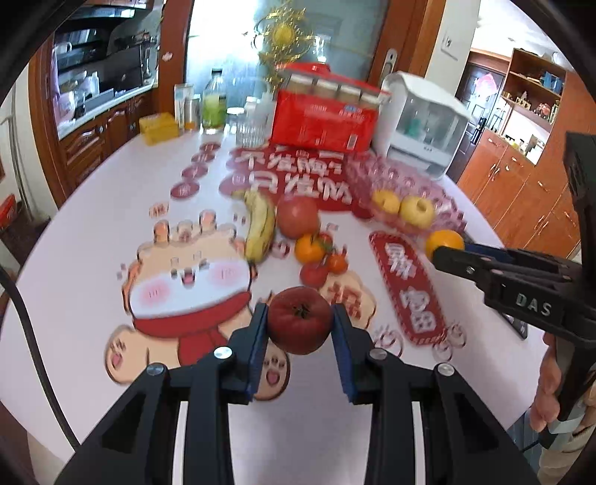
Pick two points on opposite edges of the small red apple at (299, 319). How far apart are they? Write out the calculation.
Real size ≈ 3.6 cm
Edge pixels: (296, 355), (303, 286)
Size in pixels = sqrt((303 - 296)^2 + (355 - 286)^2) = 69 px
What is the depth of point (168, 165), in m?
0.43
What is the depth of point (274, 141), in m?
0.56
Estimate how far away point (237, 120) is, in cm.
55.3
